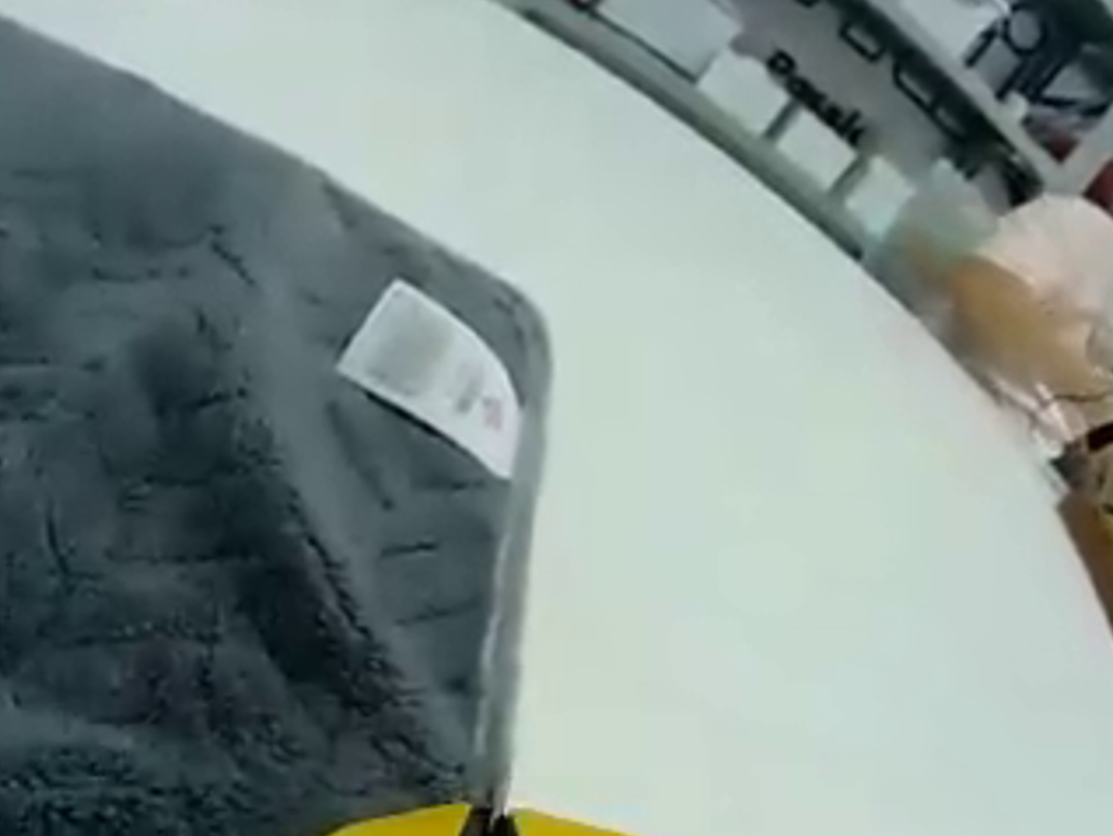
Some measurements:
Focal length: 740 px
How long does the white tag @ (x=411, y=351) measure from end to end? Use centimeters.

It comes to about 4.9cm.

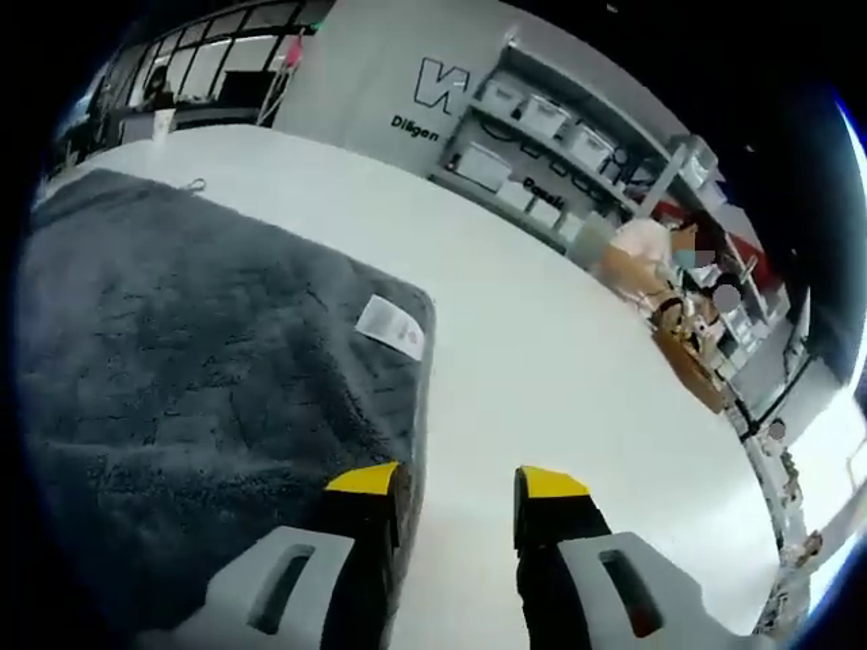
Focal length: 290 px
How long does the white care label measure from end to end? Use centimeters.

It comes to about 3.9cm.

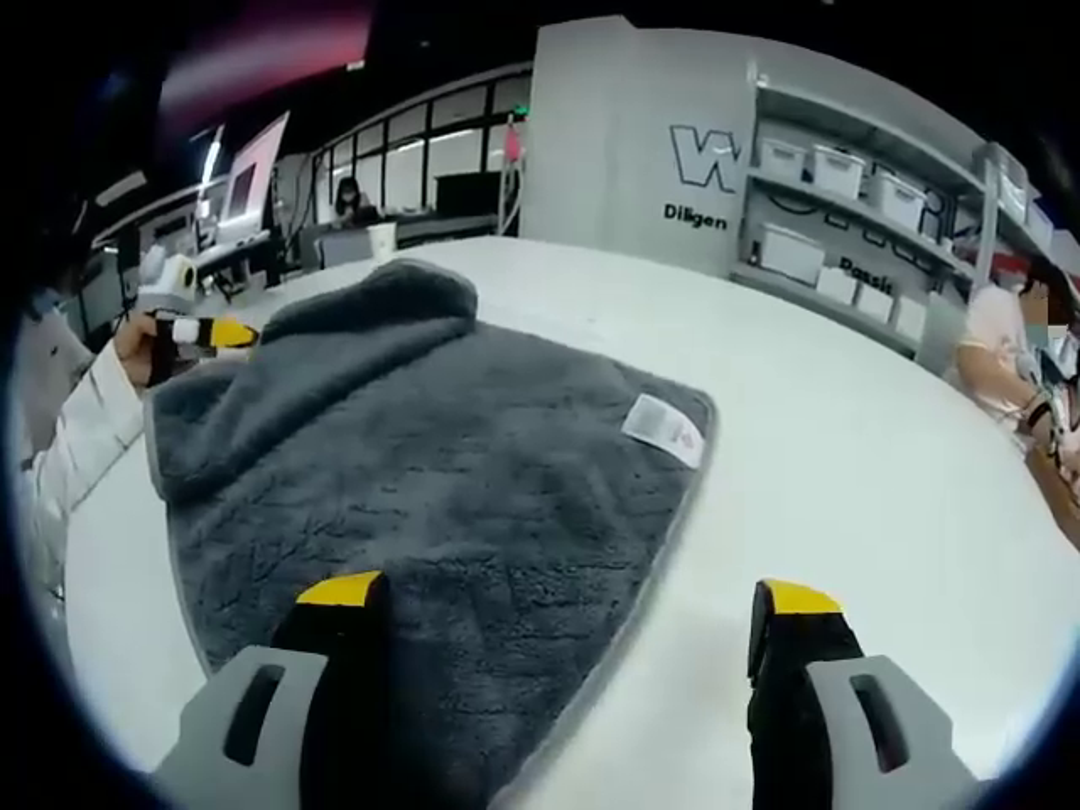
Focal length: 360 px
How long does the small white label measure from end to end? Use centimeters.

It comes to about 5.0cm.

